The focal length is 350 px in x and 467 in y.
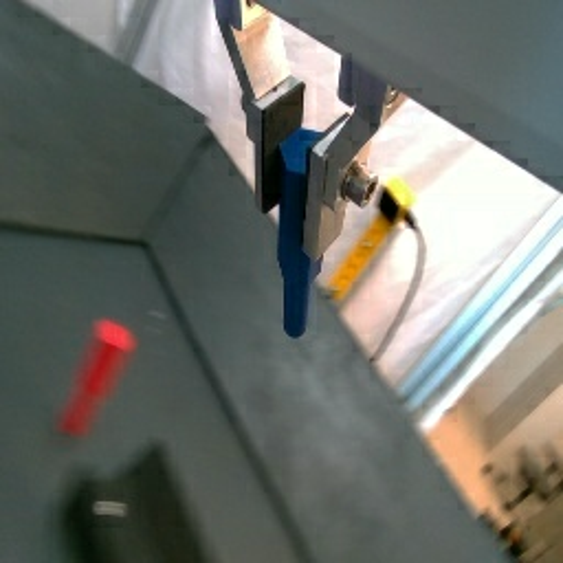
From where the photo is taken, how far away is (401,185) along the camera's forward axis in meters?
0.549

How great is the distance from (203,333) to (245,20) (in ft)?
1.491

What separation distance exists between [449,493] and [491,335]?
0.186m

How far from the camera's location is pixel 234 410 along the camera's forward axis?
0.491m

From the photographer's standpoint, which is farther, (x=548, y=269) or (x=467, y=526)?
(x=548, y=269)

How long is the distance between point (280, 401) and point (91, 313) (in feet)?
0.874

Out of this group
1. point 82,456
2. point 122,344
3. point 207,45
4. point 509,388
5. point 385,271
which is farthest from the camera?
point 509,388

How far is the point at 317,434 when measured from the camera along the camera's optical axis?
0.479 metres

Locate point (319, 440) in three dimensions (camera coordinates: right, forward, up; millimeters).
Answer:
(62, 476, -163)

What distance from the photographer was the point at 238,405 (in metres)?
0.493

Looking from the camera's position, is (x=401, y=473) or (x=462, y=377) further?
(x=462, y=377)

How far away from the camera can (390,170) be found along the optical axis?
600 millimetres

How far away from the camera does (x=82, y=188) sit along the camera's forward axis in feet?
1.585

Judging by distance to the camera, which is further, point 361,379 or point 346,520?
point 361,379

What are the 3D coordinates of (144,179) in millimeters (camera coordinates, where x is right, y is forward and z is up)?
(-216, 568, 130)

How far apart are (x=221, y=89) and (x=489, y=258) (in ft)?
1.895

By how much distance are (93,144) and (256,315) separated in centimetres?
30.3

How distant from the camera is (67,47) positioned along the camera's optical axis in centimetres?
44.4

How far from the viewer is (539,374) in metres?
2.078

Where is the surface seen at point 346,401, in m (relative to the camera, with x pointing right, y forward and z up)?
(0.103, 0.498, -0.128)

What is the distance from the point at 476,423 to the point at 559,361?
1.782 ft

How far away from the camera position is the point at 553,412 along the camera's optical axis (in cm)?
195.1

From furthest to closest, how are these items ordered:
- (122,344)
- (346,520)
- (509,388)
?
(509,388) → (346,520) → (122,344)
